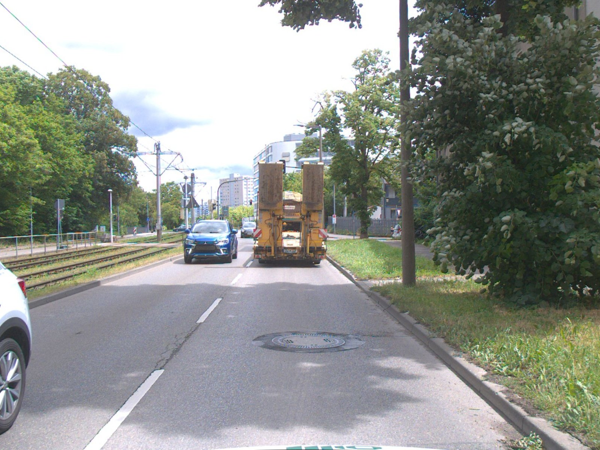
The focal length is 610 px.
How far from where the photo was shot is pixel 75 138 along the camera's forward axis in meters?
58.3

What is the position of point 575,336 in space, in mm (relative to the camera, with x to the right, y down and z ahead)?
(3133, 1210, 6870)

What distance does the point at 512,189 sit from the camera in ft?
28.9

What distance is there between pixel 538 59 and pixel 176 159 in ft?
146

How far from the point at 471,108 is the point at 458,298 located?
287cm

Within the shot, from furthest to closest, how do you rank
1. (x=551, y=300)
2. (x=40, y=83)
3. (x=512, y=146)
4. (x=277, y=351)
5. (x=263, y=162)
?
(x=40, y=83) > (x=263, y=162) > (x=551, y=300) > (x=512, y=146) > (x=277, y=351)

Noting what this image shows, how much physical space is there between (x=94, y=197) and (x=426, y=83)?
195 feet

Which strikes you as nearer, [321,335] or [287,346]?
[287,346]

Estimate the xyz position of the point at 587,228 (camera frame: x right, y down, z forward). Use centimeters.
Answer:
(398, 5, 836)

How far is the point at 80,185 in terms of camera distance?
5894 cm

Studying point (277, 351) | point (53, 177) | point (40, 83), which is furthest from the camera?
point (40, 83)

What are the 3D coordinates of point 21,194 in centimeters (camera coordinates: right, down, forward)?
(-2203, -231, 4803)

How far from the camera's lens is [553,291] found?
29.7ft

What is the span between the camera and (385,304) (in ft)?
36.5

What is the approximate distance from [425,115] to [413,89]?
492 mm

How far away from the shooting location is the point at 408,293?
10.9 m

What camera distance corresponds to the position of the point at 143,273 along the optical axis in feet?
60.0

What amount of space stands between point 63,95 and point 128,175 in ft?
34.3

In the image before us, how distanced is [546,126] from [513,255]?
195cm

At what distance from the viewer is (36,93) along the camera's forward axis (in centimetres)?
6228

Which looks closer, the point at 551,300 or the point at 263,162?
the point at 551,300

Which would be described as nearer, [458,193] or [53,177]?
[458,193]

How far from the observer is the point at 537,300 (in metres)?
9.19
